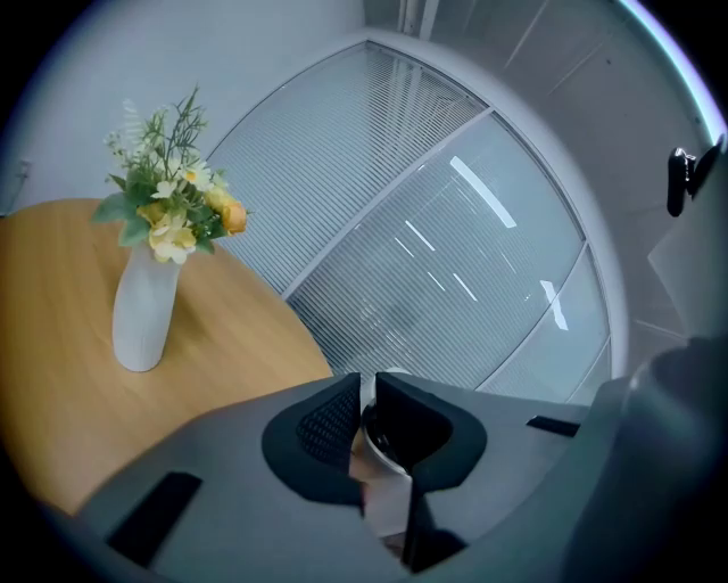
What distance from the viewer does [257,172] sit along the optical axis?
2.261 feet

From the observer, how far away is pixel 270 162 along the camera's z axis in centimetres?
68.3

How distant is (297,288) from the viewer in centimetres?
76.1

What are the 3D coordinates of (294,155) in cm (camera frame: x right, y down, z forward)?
(-34.7, -66.8, 67.9)

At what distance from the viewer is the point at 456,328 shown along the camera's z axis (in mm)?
773

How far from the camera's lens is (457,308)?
76.2 centimetres

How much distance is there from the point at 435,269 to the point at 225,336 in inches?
31.46

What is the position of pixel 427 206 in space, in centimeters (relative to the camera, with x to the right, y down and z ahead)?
(28.5, -38.7, 71.3)

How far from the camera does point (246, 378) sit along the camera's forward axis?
12.21 inches

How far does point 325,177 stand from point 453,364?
111.6cm

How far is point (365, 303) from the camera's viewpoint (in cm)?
77.3

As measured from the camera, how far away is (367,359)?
80.6 cm

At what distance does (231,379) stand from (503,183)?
52.23 inches

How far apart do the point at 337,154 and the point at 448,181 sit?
54.6 cm

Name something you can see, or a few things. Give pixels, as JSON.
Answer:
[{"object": "spout", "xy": [381, 449]}]
